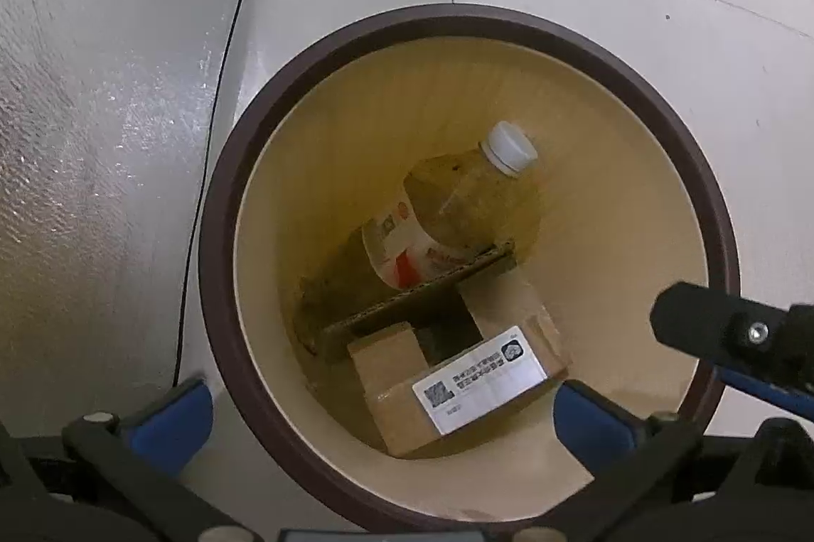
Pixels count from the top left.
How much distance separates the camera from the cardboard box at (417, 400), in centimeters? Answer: 32.6 cm.
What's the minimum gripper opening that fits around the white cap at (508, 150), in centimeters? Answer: Roughly 2.6 cm.
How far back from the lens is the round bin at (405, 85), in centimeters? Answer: 26.0 cm, roughly.
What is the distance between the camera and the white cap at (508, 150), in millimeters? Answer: The white cap at (508, 150) sits about 295 mm away.
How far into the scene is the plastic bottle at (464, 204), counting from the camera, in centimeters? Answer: It's 31.9 cm away.
